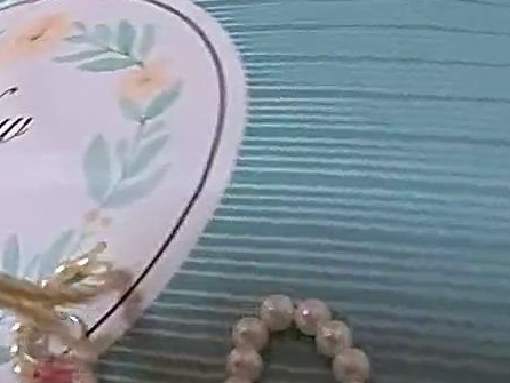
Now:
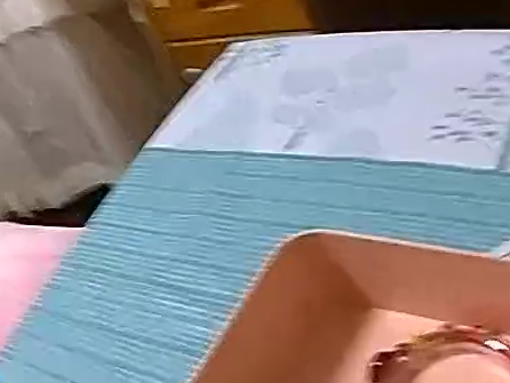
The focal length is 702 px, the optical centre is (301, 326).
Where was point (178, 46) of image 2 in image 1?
out of view
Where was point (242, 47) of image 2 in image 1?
out of view
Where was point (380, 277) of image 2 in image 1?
out of view
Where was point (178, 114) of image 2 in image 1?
out of view
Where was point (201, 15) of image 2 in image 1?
out of view
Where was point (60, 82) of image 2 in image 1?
out of view
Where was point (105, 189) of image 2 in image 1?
out of view
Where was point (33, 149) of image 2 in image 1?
out of view
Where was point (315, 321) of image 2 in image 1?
out of view
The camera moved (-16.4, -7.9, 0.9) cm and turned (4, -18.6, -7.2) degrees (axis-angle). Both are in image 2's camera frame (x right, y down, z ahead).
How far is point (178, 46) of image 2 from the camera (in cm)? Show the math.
In image 1: out of view, so can't triangulate
Depth by eye: about 117.8 cm
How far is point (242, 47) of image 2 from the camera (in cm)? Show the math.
In image 1: out of view, so can't triangulate
Depth by eye: about 50.0 cm
